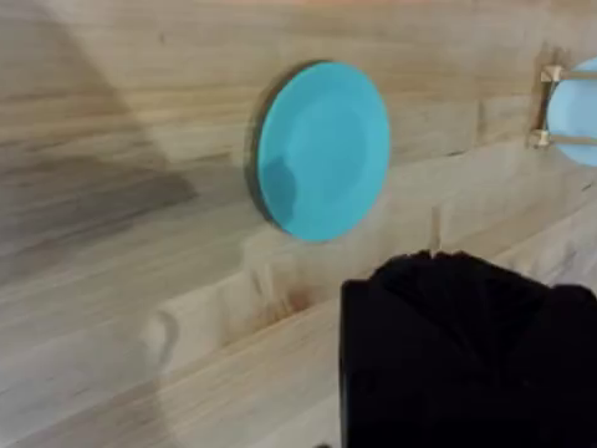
Tell me which of the point at (213, 137) and the point at (290, 373) is more distant from the lens.
1: the point at (290, 373) 2: the point at (213, 137)
1
which one is more distant the point at (189, 215) or the point at (52, 191)
1: the point at (189, 215) 2: the point at (52, 191)
1
Find the distance between the point at (279, 243) and the camera.
1: 293 mm 2: 144 mm
1
Need depth of the point at (328, 140) from the camera.
1: 1270 mm 2: 292 mm 3: 477 mm 4: 778 mm
2
Can you tell how far the point at (110, 305) is from the camera?
1: 231 mm 2: 502 mm
1
